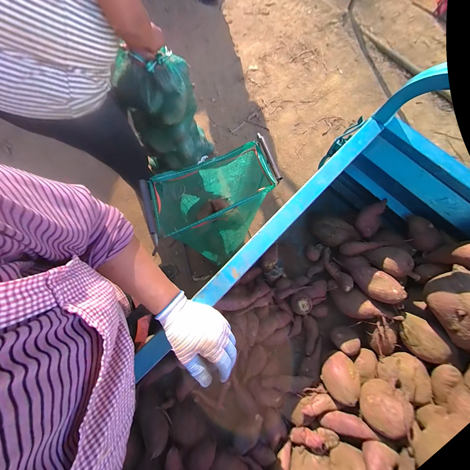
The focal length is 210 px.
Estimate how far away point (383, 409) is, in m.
0.405
